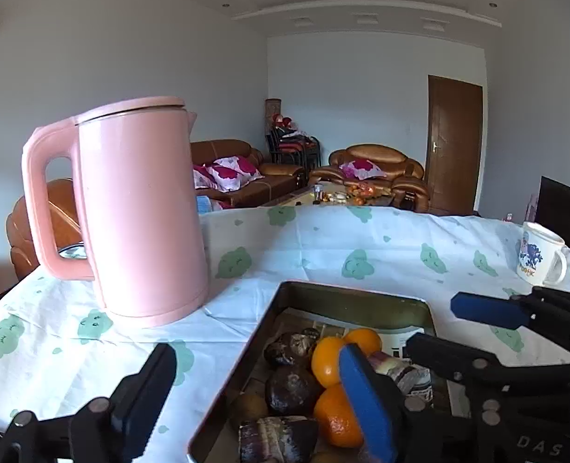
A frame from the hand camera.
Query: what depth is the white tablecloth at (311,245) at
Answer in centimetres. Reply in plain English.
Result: Seen from the camera, the white tablecloth at (311,245) lies at a depth of 41.7 cm.
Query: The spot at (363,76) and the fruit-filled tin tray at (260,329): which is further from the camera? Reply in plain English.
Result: Comparing the fruit-filled tin tray at (260,329) and the spot at (363,76), the more distant object is the spot at (363,76).
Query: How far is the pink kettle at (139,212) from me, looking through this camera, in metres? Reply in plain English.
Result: The distance from the camera to the pink kettle at (139,212) is 0.234 m.
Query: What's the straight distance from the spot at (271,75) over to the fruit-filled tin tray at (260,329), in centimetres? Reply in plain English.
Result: The segment joining the spot at (271,75) and the fruit-filled tin tray at (260,329) has a length of 504.8 cm.
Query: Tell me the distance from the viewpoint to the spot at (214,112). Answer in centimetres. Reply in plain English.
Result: From the lens, the spot at (214,112) is about 341.3 cm away.
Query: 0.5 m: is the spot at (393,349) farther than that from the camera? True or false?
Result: false
